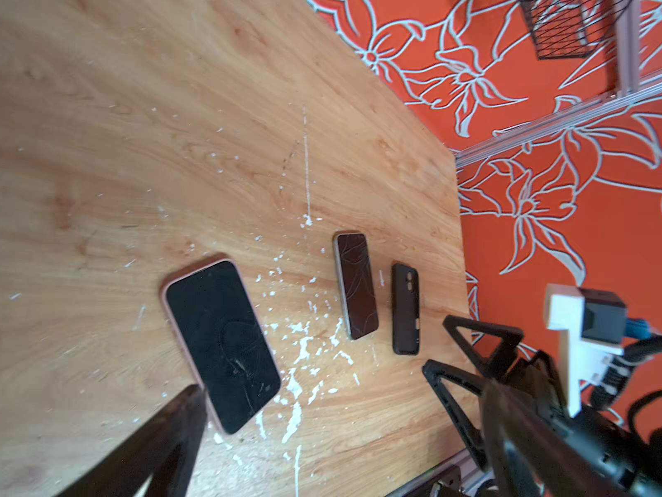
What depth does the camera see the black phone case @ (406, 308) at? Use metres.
0.518 metres
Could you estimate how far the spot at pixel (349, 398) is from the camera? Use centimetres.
39.2 centimetres
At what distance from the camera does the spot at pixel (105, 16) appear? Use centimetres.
25.9 centimetres
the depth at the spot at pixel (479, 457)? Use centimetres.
26.7 centimetres
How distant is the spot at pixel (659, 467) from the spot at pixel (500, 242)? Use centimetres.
62.3 centimetres
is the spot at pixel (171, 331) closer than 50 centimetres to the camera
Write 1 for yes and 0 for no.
1
